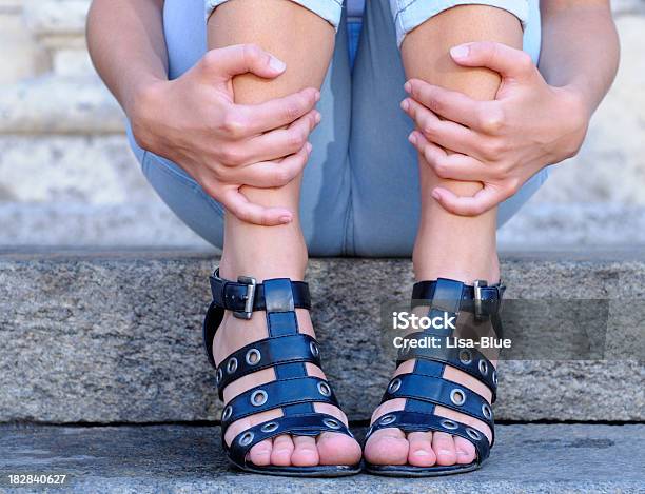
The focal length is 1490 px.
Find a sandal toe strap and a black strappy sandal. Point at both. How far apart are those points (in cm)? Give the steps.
Sandal toe strap: pixel (433, 426), depth ~ 104.1 cm
Black strappy sandal: pixel (284, 364), depth ~ 105.6 cm
Offset across the image ~ 11.3 cm
Depth offset = 105.6 - 104.1 = 1.5 cm
Total distance = sqrt(offset across the image**2 + depth offset**2) = sqrt(11.3**2 + 1.5**2) = 11.4 cm
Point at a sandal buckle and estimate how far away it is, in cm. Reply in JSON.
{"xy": [247, 297], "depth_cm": 107.4}
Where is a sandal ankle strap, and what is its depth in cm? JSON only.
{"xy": [251, 295], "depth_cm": 107.3}
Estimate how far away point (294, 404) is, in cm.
104.2
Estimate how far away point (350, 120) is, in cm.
124.4
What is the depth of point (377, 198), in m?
1.245
